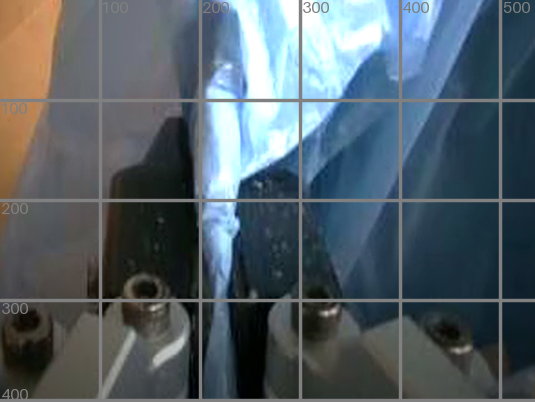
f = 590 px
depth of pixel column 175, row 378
0.088 meters

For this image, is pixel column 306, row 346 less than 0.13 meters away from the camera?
yes

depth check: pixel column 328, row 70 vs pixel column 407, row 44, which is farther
pixel column 407, row 44

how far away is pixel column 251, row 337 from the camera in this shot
0.096 meters

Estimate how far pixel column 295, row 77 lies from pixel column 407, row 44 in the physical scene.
0.049 meters

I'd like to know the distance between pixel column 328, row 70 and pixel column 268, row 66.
0.014 meters

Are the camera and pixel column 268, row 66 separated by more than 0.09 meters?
yes

